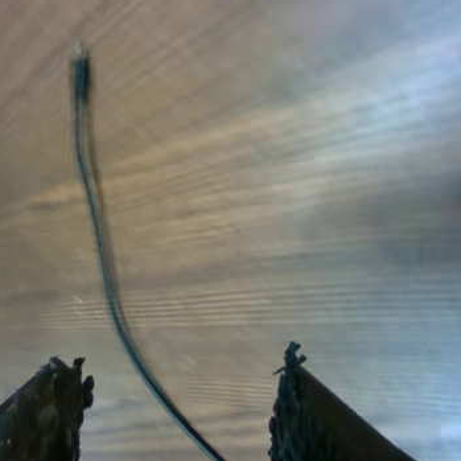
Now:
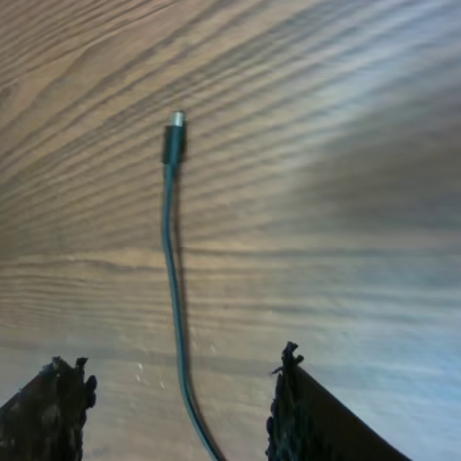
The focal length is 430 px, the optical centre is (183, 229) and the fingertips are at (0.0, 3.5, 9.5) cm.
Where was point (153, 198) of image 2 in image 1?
[69, 133]
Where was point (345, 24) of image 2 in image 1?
out of view
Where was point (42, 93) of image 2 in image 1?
out of view
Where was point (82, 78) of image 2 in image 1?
[12, 36]
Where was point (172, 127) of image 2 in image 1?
[76, 57]
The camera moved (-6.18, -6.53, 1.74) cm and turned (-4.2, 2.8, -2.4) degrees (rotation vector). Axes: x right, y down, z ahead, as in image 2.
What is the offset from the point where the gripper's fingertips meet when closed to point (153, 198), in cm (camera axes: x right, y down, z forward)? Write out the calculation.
Same point in image 1: (69, 133)
Lens distortion: small
With the camera's turn undone = (69, 133) rotated by (4.2, -2.8, 2.4) degrees = (49, 92)
Shift in y = 92 − 198 = -106 px
Pixels from centre = 92 − 229 = -137 px
Depth = (focal length × move down − pixels from centre × move ahead) / shift = (430 × (-6.53) − (-137) × 1.74) / (-106) = (-2807.9 − (-238.38)) / (-106) = -2569.52 / (-106) = 24.2 cm
Right of the camera = (x − centre x) × depth / focal length = (153 − 183) × 24.2 / 430 = -1.7 cm
Down from the camera = (y − centre y) × depth / focal length = (198 − 229) × 24.2 / 430 = -1.7 cm
Offset = (right, down, depth) − fingertips = (-1.7, -1.7, 24.2) − (0.0, 3.5, 9.5) = (-1.7, -5.2, 14.7) cm
Between the fingers? no
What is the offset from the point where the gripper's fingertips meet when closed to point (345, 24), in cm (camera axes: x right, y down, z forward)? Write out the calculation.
Same point in image 1: out of view, so can't triangulate
Depth ≈ 17.3 cm
Right of the camera = (x − centre x) × depth / focal length = (345 − 183) × 17.3 / 430 = 6.5 cm
Down from the camera = (y − centre y) × depth / focal length = (24 − 229) × 17.3 / 430 = -8.2 cm
Offset = (right, down, depth) − fingertips = (6.5, -8.2, 17.3) − (0.0, 3.5, 9.5) = (6.5, -11.7, 7.8) cm
Between the fingers? no
